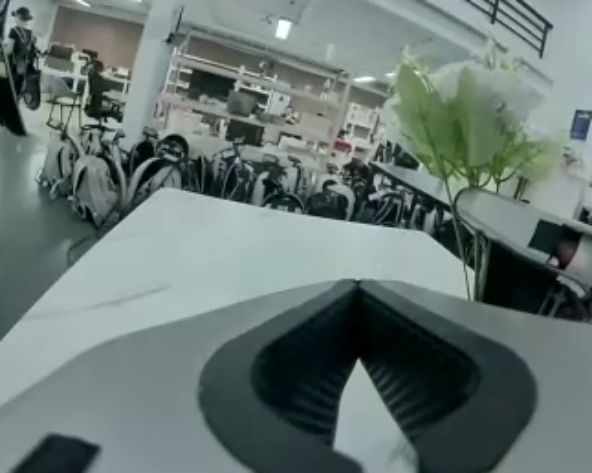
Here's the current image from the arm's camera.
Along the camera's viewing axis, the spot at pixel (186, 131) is 285.6 centimetres out.
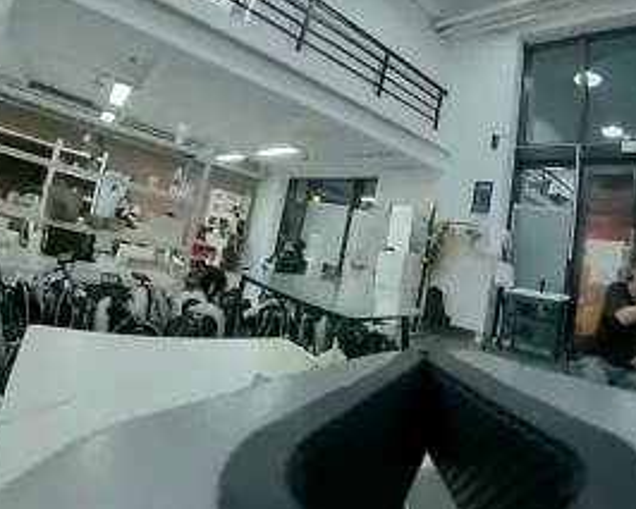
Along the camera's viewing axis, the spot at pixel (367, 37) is 353.0 centimetres out.
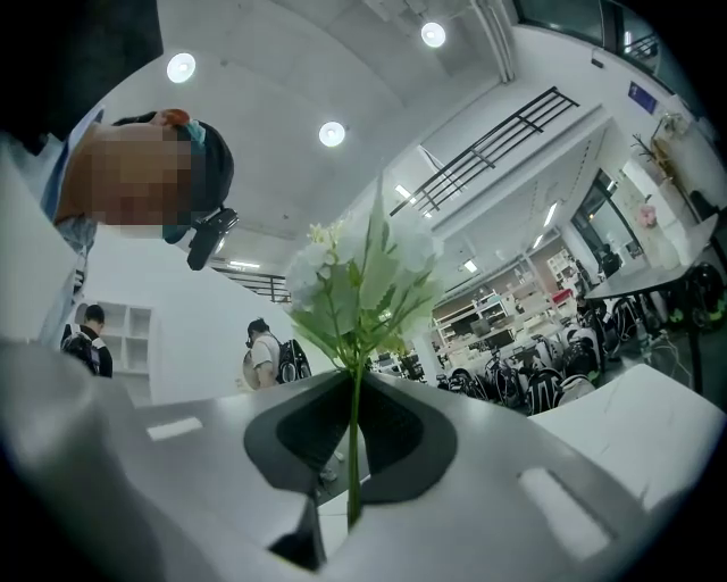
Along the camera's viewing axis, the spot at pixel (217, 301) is 156.2 centimetres out.
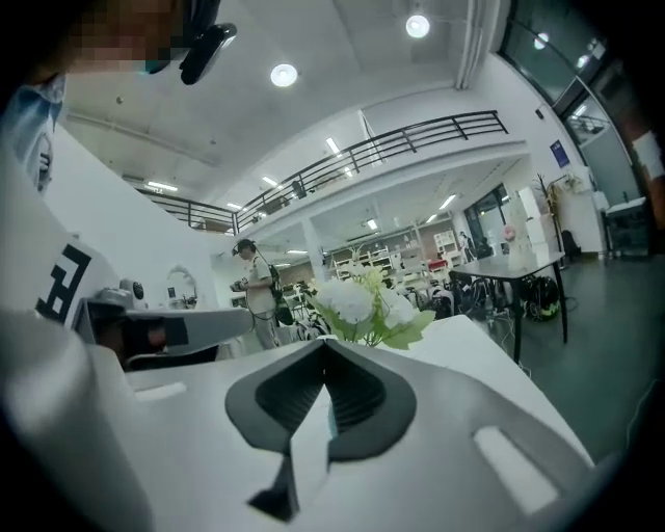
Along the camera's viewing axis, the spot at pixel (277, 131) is 305.4 centimetres out.
